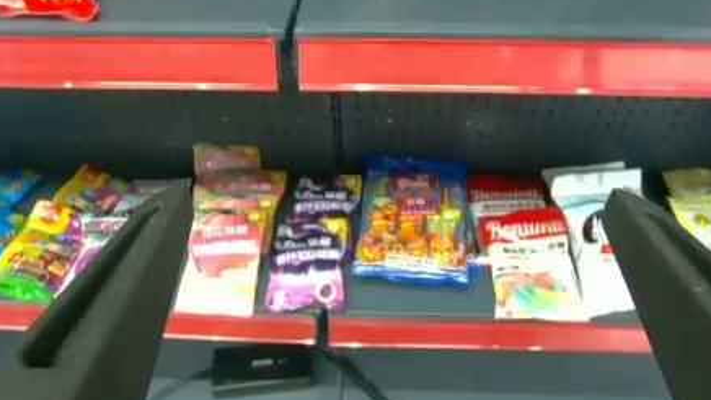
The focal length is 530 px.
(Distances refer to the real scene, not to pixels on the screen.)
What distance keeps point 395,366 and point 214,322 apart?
18.62 inches

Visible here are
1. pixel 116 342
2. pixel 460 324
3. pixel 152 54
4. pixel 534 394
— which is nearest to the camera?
pixel 116 342

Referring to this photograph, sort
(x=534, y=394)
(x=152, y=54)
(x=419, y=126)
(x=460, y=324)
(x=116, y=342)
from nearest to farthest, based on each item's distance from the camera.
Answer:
(x=116, y=342) < (x=152, y=54) < (x=460, y=324) < (x=419, y=126) < (x=534, y=394)

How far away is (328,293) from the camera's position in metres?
0.72

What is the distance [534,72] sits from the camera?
0.42 m

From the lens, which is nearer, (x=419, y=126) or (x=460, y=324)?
(x=460, y=324)

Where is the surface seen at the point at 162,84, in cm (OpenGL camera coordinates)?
(-15.8, 9.4, -44.5)

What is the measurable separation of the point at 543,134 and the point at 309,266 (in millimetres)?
422

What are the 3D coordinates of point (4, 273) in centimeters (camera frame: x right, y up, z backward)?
(-49.7, -10.4, -75.4)

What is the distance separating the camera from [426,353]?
109.5 cm

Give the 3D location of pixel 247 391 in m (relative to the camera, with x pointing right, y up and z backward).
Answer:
(-0.210, -0.372, -1.022)

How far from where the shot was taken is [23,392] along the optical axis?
0.233ft

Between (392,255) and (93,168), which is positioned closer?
(392,255)

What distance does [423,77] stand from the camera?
0.43 meters

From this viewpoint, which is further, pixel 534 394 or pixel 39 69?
pixel 534 394

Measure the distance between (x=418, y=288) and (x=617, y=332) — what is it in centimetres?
26.9

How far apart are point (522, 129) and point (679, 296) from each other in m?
0.78

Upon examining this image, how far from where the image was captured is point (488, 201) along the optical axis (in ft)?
2.72

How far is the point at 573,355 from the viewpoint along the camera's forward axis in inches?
42.88

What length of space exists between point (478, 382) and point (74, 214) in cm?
79.6

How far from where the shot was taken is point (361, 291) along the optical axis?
2.412 ft

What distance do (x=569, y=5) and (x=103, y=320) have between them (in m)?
0.46

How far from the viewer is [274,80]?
1.426ft
